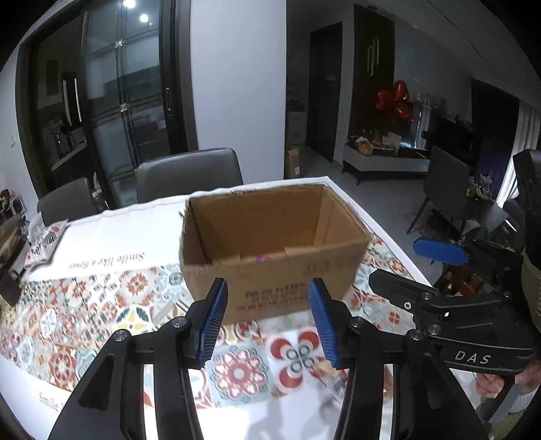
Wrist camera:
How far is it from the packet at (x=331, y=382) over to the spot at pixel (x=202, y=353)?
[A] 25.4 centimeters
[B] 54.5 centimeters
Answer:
[A] 25.4 centimeters
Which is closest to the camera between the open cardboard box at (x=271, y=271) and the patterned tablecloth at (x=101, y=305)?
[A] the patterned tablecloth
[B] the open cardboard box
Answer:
[B] the open cardboard box
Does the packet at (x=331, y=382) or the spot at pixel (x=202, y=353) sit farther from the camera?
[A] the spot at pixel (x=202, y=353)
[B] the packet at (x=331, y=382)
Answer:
[B] the packet at (x=331, y=382)
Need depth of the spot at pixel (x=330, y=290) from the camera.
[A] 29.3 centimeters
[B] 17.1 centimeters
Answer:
[A] 29.3 centimeters
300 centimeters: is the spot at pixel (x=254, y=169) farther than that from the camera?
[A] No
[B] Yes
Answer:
[A] No
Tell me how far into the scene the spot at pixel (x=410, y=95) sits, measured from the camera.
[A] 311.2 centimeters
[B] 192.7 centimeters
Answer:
[B] 192.7 centimeters
